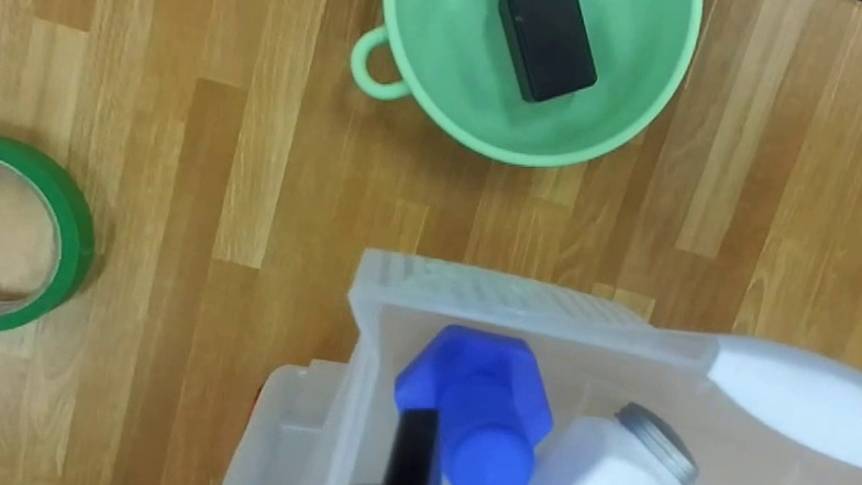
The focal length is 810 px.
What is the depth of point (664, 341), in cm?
19.0
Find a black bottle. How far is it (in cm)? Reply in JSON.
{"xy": [550, 37], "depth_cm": 41.0}
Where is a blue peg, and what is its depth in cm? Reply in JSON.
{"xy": [482, 414], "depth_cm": 20.4}
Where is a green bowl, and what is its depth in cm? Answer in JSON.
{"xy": [650, 53], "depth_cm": 44.0}
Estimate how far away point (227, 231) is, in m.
0.450
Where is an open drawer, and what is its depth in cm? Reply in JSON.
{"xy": [514, 299], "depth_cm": 19.5}
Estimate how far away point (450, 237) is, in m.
0.470
